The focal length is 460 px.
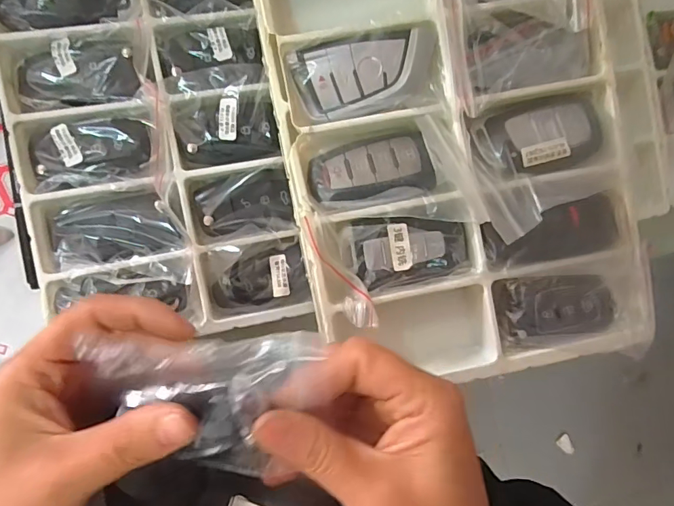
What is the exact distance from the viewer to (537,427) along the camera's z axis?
4.173ft

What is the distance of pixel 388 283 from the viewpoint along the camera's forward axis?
0.240 m

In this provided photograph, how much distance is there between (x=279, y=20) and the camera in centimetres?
24.8

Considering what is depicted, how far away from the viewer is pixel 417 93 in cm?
23.5

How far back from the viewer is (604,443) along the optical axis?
1.327 metres

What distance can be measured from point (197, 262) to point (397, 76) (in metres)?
0.154

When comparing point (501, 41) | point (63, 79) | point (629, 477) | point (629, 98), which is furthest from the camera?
point (629, 477)

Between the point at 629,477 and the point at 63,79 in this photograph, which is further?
the point at 629,477

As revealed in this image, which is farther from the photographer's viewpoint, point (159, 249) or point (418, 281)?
point (159, 249)

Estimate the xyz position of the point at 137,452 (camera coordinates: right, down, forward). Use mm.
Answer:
(-70, 70, 161)

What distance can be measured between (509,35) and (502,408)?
1.203 metres

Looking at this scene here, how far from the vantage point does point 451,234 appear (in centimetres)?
24.3

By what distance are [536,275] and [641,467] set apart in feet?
4.934

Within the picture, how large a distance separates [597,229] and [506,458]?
1.175 meters

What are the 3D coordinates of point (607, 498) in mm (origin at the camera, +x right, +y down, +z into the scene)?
(782, 709, 1324)

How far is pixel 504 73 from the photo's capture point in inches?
9.29

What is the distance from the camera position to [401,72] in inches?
9.25

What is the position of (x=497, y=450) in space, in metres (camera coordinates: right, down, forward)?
(0.431, 0.529, 1.232)

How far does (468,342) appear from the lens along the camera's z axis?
261mm

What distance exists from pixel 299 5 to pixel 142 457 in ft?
0.756

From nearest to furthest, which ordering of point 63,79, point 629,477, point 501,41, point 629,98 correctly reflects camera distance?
point 501,41 → point 63,79 → point 629,98 → point 629,477

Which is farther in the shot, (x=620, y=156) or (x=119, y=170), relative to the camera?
(x=119, y=170)

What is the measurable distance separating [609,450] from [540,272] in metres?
1.403
